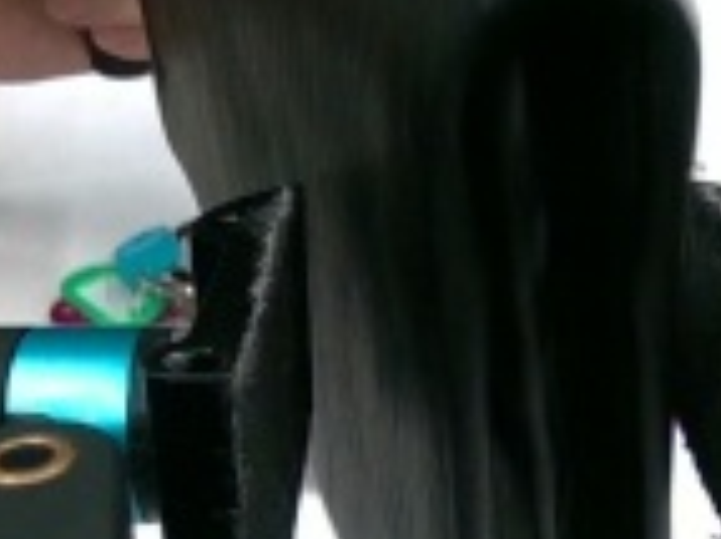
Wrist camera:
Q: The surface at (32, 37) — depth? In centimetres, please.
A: Maybe 34.4 centimetres.
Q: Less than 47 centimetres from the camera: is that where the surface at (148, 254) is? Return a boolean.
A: true
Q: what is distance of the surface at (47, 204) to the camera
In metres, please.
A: 0.424 metres or so.
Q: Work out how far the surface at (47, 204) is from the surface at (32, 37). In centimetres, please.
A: Straight line: 9.4 centimetres.
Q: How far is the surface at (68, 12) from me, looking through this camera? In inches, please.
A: About 12.7 inches from the camera.
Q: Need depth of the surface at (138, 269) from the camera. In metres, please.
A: The camera is 0.365 metres from the surface at (138, 269).
